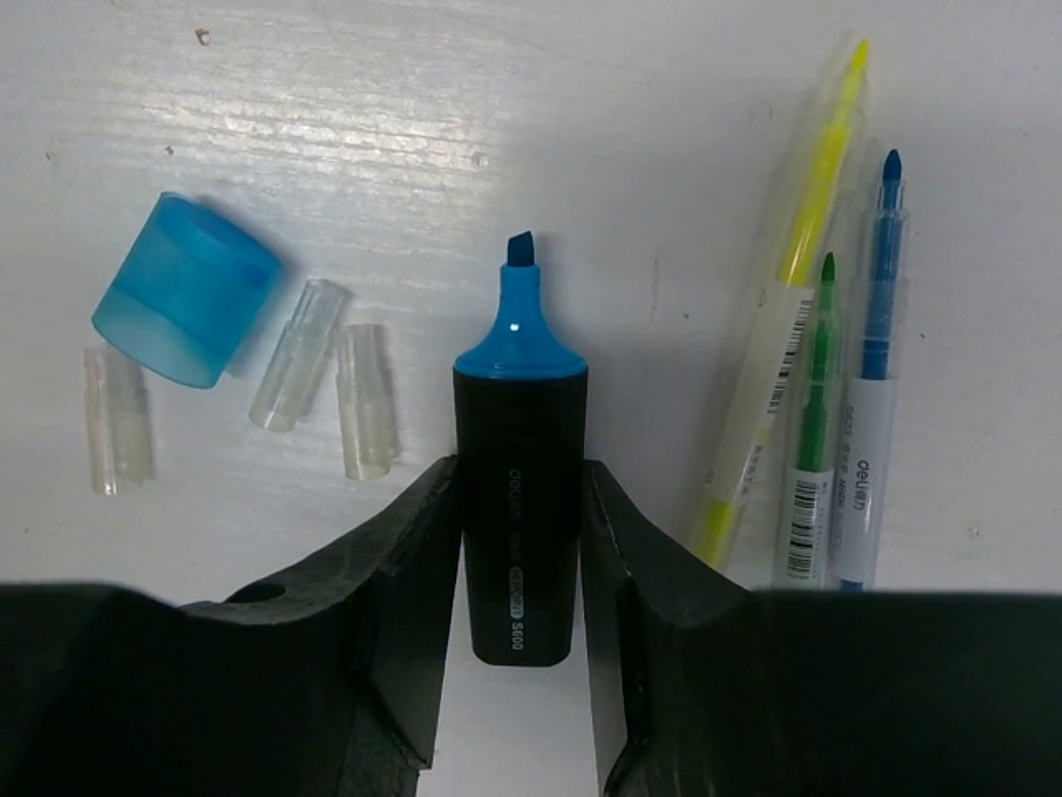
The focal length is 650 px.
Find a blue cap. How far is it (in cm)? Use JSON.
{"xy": [193, 283], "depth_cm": 12.7}
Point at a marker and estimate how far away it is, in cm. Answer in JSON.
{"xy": [518, 382], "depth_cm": 12.6}
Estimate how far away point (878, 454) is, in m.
0.14
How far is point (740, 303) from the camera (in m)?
0.14
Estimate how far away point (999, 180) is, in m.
0.13
